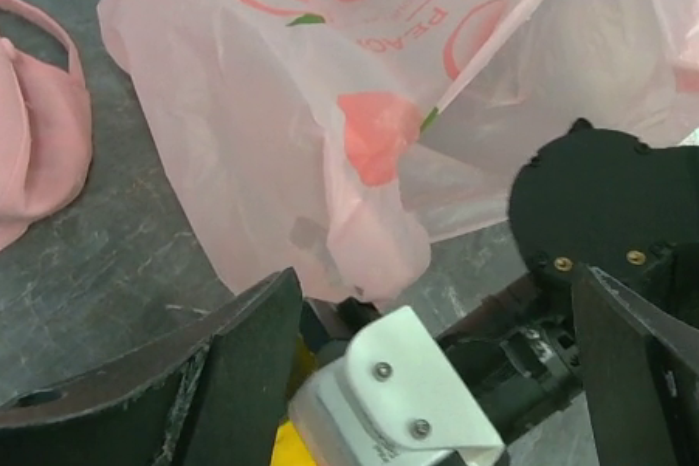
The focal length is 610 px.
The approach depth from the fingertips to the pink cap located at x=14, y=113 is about 20.3 cm.
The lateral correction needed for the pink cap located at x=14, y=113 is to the left.
